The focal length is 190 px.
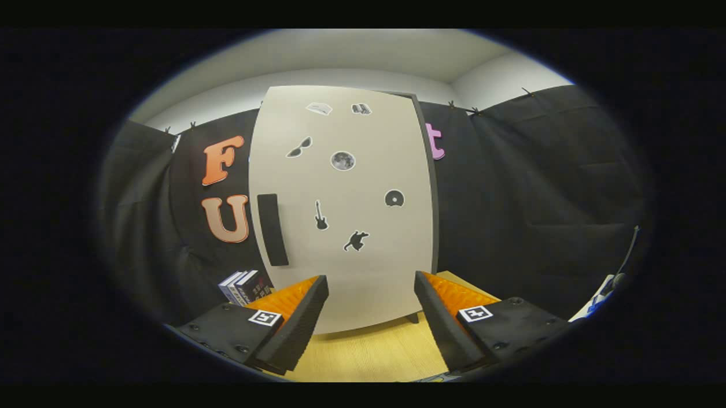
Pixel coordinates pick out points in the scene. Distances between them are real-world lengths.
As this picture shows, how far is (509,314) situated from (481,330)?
0.020 metres

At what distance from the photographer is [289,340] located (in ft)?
0.194

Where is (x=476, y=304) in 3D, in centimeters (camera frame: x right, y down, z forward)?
(6.5, 6.5, 7.8)

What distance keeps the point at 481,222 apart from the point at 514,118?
0.805 meters

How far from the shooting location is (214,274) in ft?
2.603

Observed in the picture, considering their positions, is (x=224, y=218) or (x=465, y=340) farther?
(x=224, y=218)

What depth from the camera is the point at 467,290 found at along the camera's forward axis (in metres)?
0.097

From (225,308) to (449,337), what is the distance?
0.115 metres

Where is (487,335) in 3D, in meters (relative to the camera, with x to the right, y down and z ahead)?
(0.050, 0.060, 0.044)

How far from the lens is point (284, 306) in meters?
0.089

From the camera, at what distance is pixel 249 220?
84.5 cm

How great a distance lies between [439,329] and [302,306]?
8.1cm

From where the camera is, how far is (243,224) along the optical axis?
2.758 ft

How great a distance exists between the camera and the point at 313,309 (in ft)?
0.348

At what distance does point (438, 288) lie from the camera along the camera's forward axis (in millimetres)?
112

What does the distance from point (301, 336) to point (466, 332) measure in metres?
0.084

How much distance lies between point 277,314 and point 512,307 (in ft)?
0.397

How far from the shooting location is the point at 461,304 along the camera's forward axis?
3.25 inches

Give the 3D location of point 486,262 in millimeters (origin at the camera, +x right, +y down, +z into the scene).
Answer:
(794, 423, 972)
